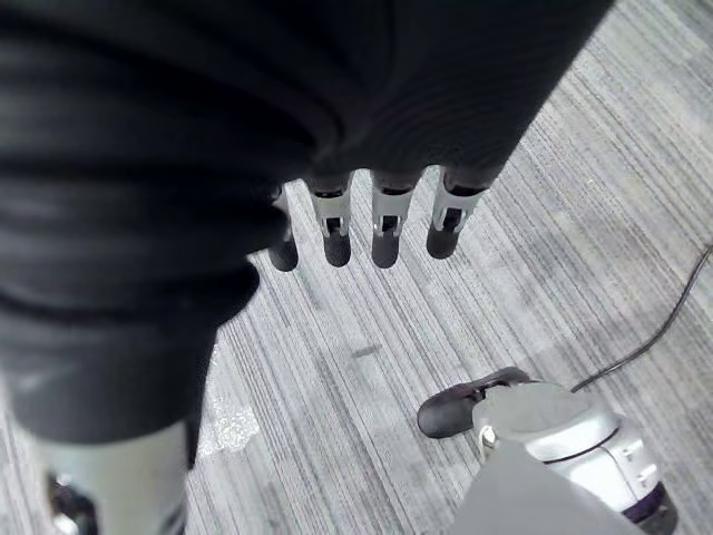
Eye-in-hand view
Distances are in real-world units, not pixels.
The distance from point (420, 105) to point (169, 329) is 60 mm.
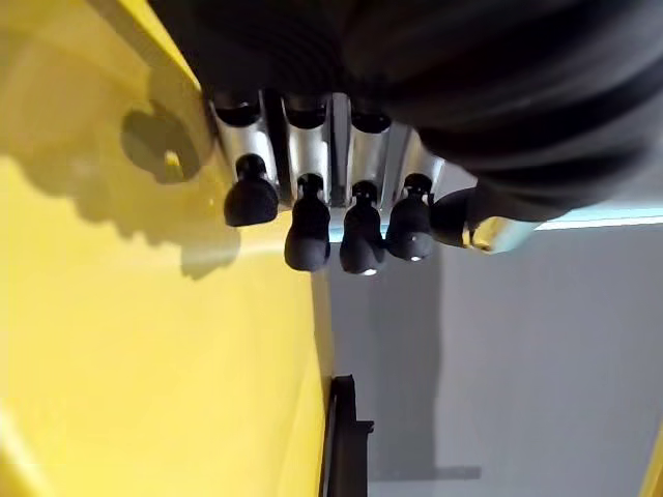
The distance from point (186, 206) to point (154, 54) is 36 mm.
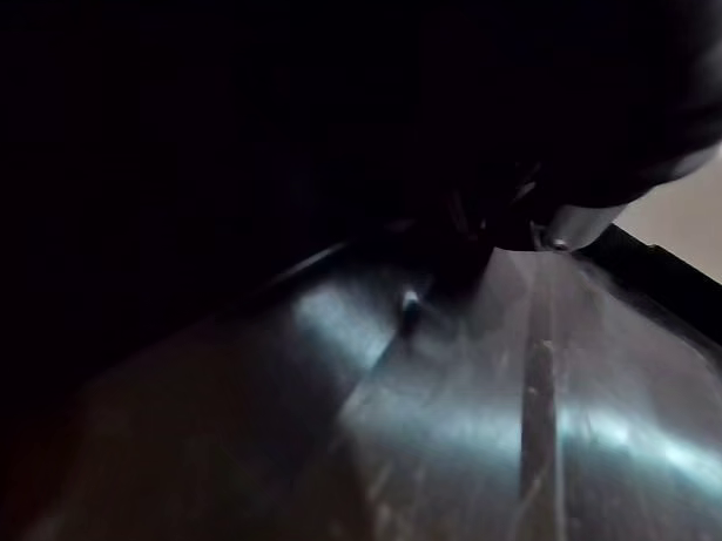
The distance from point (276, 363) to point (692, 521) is 132 mm.
